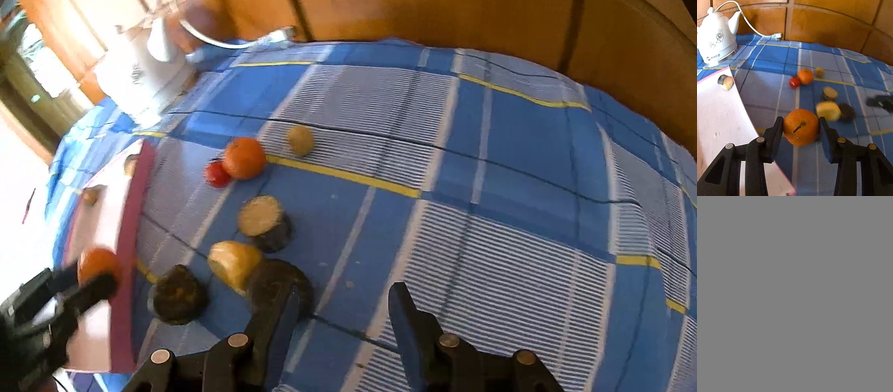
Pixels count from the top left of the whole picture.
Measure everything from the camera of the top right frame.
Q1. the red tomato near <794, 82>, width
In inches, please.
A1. 1.1 inches

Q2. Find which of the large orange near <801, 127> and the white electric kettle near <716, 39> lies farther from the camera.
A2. the white electric kettle

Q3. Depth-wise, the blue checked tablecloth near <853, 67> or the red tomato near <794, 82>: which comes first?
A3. the red tomato

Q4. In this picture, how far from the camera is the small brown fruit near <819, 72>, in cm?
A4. 28.2 centimeters

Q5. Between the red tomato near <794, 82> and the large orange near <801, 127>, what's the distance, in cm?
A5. 15.6 centimeters

